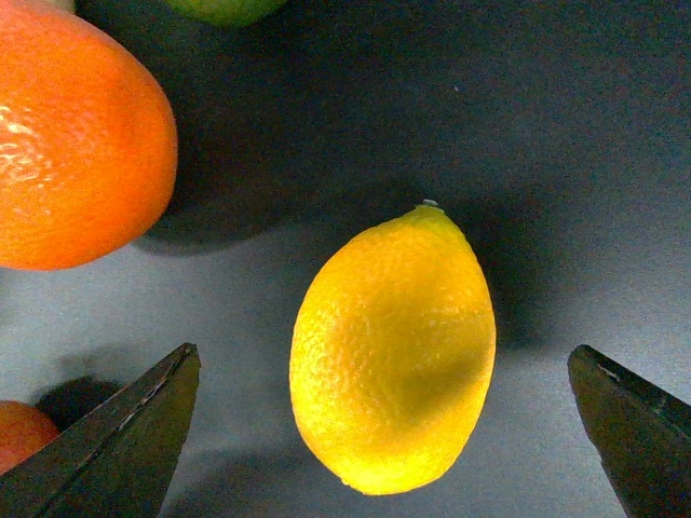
### sideways move needed to align with the lemon seen at column 392, row 353?
right: 0.004 meters

### How much does the wrist need to advance for the fingertips to be even with the lemon seen at column 392, row 353?
0.005 meters

